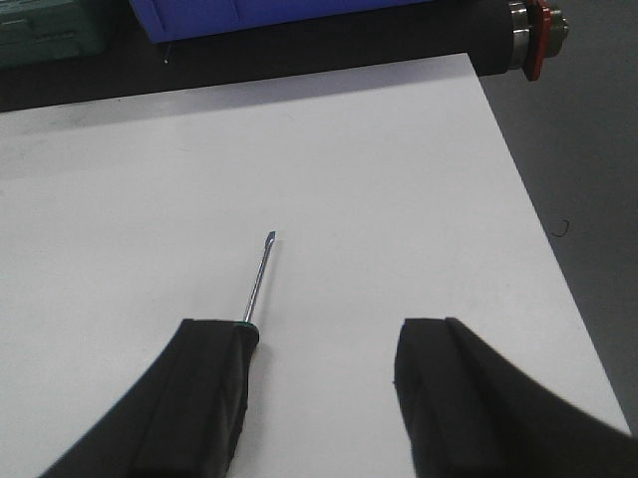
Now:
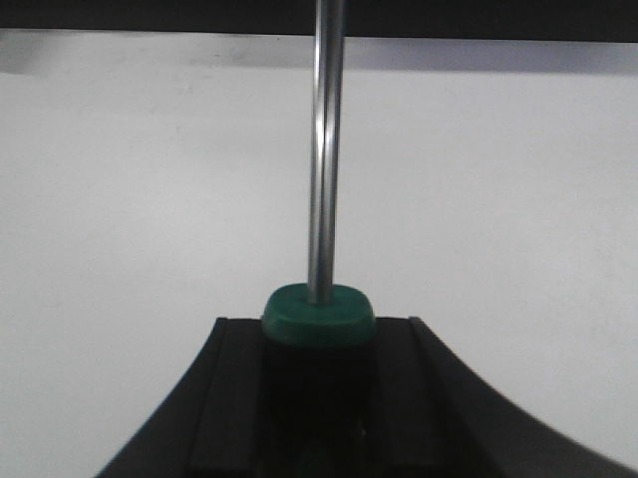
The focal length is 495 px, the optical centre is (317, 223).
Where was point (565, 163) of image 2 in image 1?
[403, 155]
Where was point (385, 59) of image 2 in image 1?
[225, 100]
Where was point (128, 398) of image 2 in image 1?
out of view
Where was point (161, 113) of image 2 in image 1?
out of view
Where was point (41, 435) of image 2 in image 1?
out of view
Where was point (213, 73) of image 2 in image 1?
[47, 138]
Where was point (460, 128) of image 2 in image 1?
[300, 144]
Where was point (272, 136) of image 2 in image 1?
[106, 182]
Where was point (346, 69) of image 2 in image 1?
[188, 114]
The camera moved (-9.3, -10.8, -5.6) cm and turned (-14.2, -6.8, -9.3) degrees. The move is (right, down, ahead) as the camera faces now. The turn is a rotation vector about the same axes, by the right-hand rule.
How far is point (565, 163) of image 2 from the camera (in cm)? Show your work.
Same point in image 1: (403, 155)
Lens distortion: small
With the camera's turn undone = (403, 155) rotated by (14.2, 6.8, 9.3) degrees = (495, 41)
Disparity in y = 41 - 163 = -122 px
Pixels from centre = 41 - 223 = -182 px
Depth = (focal length * move down - pixels from centre * move ahead) / disparity = (495 * (-10.8) - (-182) * (-5.6)) / (-122) = (-5346 - 1019.2) / (-122) = -6365.2 / (-122) = 52.2 cm
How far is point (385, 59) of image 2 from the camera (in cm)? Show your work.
Same point in image 1: (225, 100)
Lens distortion: small
With the camera's turn undone = (225, 100) rotated by (14.2, 6.8, 9.3) degrees = (312, -49)
Disparity in y = -49 - 59 = -108 px
Pixels from centre = -49 - 223 = -272 px
Depth = (focal length * move down - pixels from centre * move ahead) / disparity = (495 * (-10.8) - (-272) * (-5.6)) / (-108) = (-5346 - 1523.2) / (-108) = -6869.2 / (-108) = 63.6 cm
